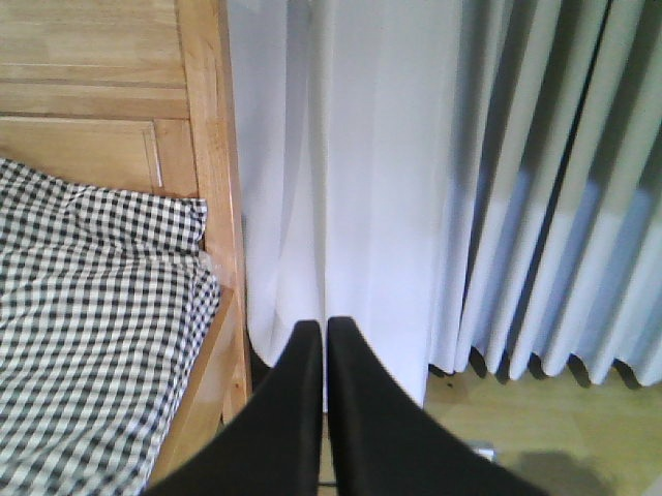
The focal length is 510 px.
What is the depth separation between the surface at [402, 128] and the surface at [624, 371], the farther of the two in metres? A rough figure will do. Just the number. 0.5
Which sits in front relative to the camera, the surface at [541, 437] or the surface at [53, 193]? surface at [53, 193]
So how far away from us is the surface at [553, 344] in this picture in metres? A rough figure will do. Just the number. 1.3
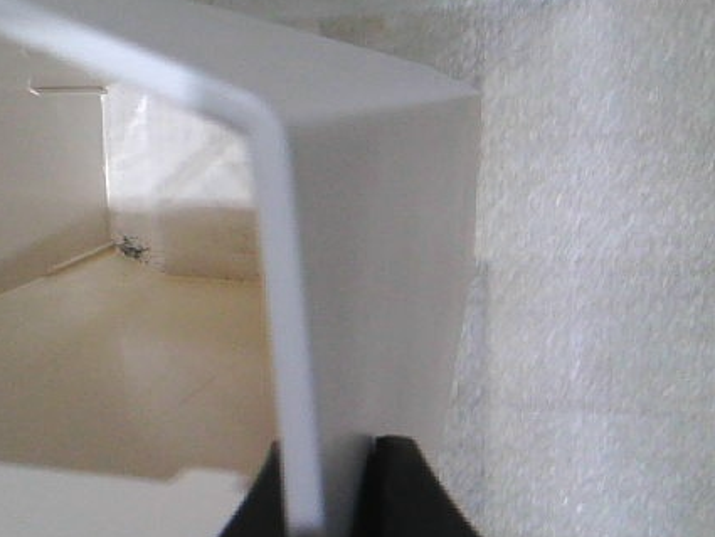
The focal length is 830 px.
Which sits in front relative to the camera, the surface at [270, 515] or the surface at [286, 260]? surface at [286, 260]
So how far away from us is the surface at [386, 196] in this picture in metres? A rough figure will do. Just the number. 0.1
